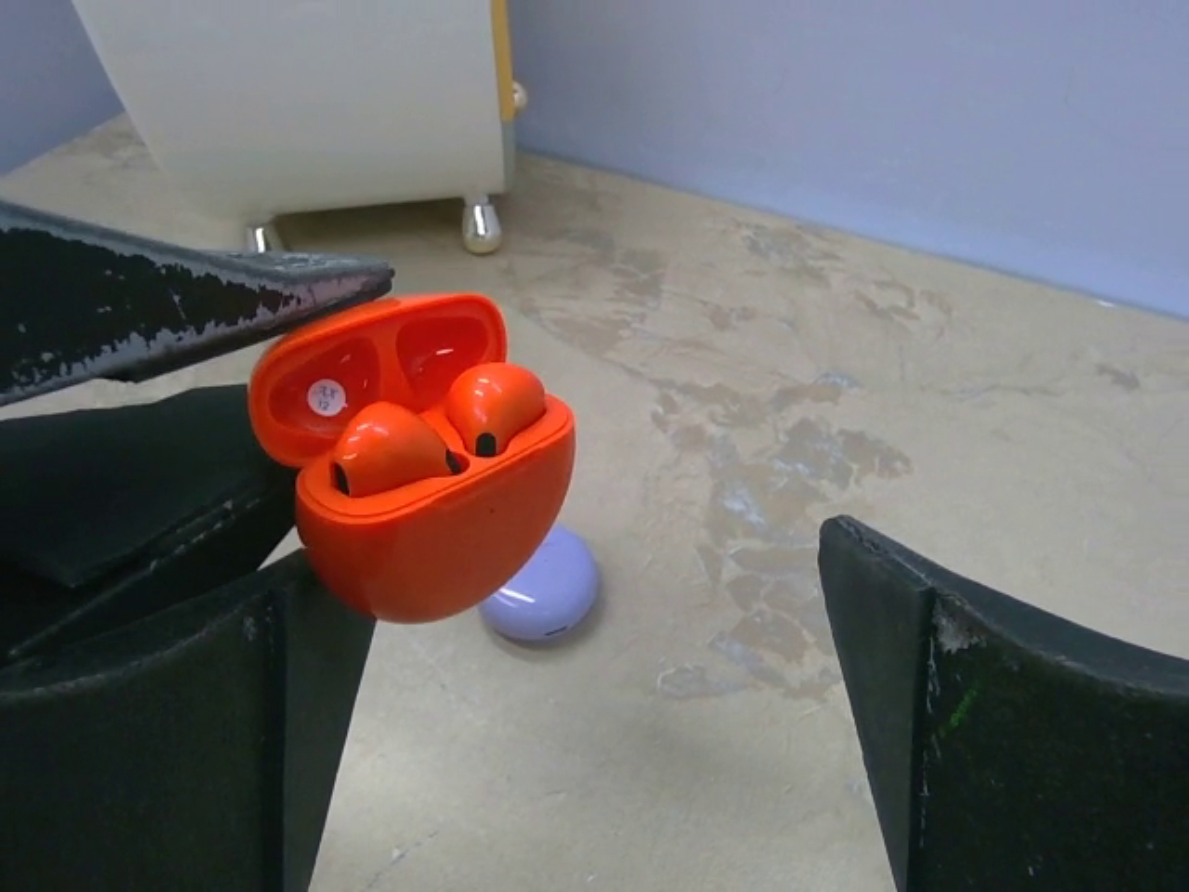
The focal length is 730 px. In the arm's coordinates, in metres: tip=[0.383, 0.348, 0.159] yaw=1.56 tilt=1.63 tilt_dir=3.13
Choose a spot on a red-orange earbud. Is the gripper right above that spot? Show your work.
Red-orange earbud: pixel (496, 398)
Where the gripper would land: (596, 774)
Offset right in the picture ≈ -0.018 m
Offset up in the picture ≈ -0.002 m
Picture right, in the arm's axes = (cos(yaw), sin(yaw)) = (cos(1.56), sin(1.56)) = (0.011, 1.000)
Picture up, in the arm's axes = (-sin(yaw), cos(yaw)) = (-1.000, 0.011)
Move = offset right × picture right + offset up × picture up = -0.018 × (0.011, 1.000) + (-0.002) × (-1.000, 0.011) = (0.002, -0.018) m
Target = tip + move = (0.383, 0.348) + (0.002, -0.018) = (0.385, 0.330) m
Length of the move = √(0.002² + (-0.018)²) = 0.018 m
Lined up (within 0.02 m)? 0.018 < 0.02, so yes
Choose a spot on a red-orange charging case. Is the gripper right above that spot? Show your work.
Red-orange charging case: pixel (415, 552)
Where the gripper would land: (596, 774)
Offset right in the picture ≈ -0.028 m
Offset up in the picture ≈ -0.028 m (as if seen from straight overhead; perspective puts the point's pixel above the landing spot)
Picture right, in the arm's axes = (cos(yaw), sin(yaw)) = (cos(1.56), sin(1.56)) = (0.011, 1.000)
Picture up, in the arm's axes = (-sin(yaw), cos(yaw)) = (-1.000, 0.011)
Move = offset right × picture right + offset up × picture up = -0.028 × (0.011, 1.000) + (-0.028) × (-1.000, 0.011) = (0.028, -0.028) m
Target = tip + move = (0.383, 0.348) + (0.028, -0.028) = (0.411, 0.320) m
Length of the move = √(0.028² + (-0.028)²) = 0.040 m
Lined up (within 0.02 m)? 0.040 ≥ 0.02, so no
